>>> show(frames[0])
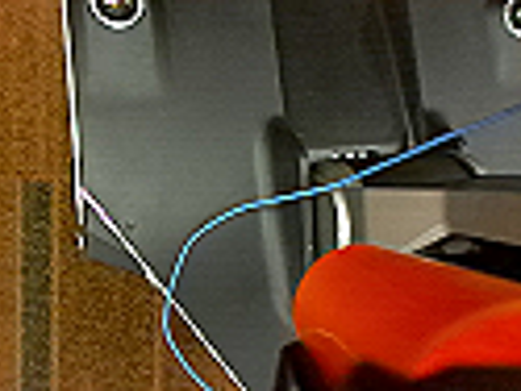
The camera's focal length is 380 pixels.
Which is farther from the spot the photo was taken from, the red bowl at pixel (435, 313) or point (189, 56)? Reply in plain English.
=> Probably point (189, 56).
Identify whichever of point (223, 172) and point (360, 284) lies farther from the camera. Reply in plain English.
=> Point (223, 172) is further away.
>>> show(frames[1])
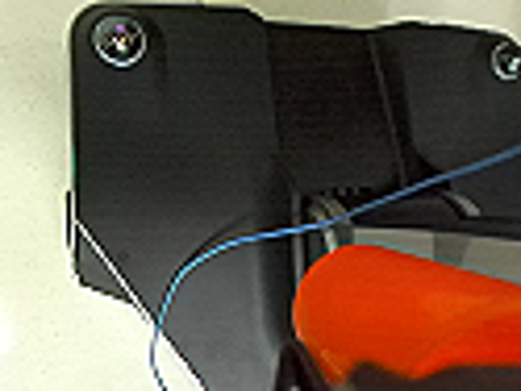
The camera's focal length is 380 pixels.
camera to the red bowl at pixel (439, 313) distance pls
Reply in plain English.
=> Estimated at 0.105 m.
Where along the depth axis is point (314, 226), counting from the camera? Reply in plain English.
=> Somewhere near 0.358 m.
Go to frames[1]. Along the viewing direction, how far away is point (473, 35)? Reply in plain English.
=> 0.567 m.
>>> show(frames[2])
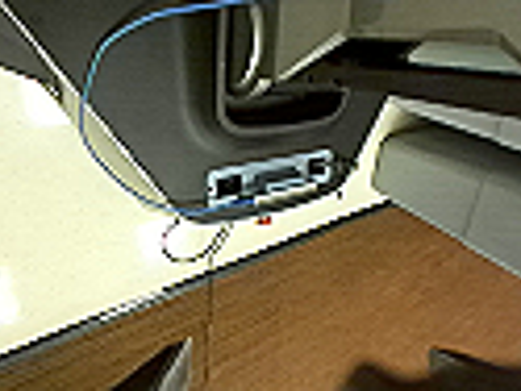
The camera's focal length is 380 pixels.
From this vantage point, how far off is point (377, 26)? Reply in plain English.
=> Looks like 0.255 m.
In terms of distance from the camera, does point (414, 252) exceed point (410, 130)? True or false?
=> True.
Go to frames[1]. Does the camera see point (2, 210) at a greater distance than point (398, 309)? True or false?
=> True.
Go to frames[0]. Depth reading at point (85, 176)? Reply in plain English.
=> Maybe 0.373 m.
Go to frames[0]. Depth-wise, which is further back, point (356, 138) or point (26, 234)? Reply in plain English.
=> Point (26, 234) lies farther out.
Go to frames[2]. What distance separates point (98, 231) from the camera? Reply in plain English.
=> It's 0.816 m away.
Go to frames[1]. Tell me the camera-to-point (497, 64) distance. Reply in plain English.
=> About 0.564 m.
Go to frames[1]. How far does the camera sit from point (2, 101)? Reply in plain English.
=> Point (2, 101) sits about 0.624 m away.
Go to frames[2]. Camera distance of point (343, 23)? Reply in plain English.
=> Its depth is about 0.280 m.
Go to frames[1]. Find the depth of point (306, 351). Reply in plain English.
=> The camera is 0.114 m from point (306, 351).
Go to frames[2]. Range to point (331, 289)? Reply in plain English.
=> Estimated at 1.407 m.
